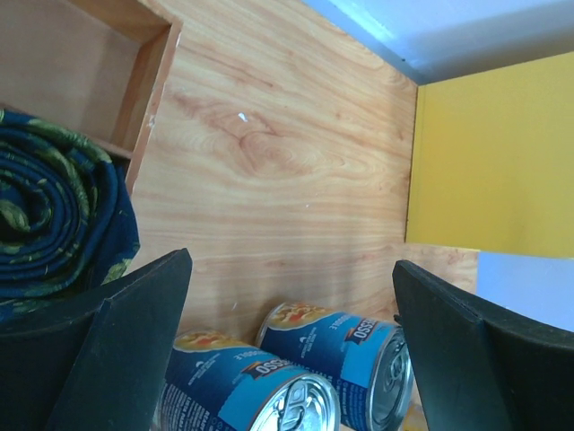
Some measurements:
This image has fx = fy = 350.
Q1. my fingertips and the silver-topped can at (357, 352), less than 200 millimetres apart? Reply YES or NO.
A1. YES

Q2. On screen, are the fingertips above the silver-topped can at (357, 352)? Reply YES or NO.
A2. YES

